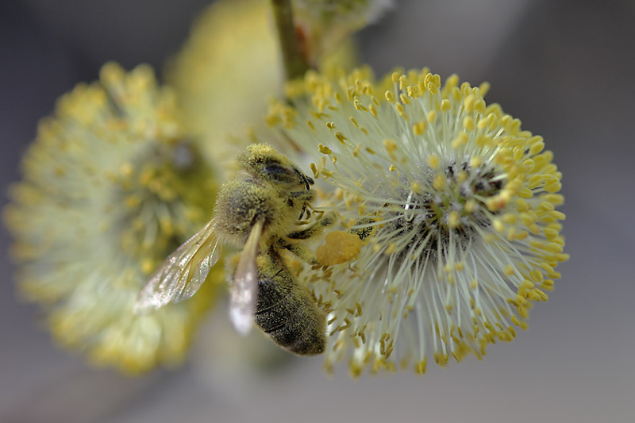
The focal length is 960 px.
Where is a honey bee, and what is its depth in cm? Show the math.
Location: (260, 262)
Edge pixels: (244, 332), (265, 144)
Span in the image = √((265 − 244)² + (332 − 144)²) = 189 px
True span ≈ 1.1 cm
Distance from the camera = focal length × true span / span in the image = 960 × 1.1 / 189 = 5.6 cm
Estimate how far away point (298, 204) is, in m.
0.06
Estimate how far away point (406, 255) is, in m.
0.06
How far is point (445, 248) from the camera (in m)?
0.06
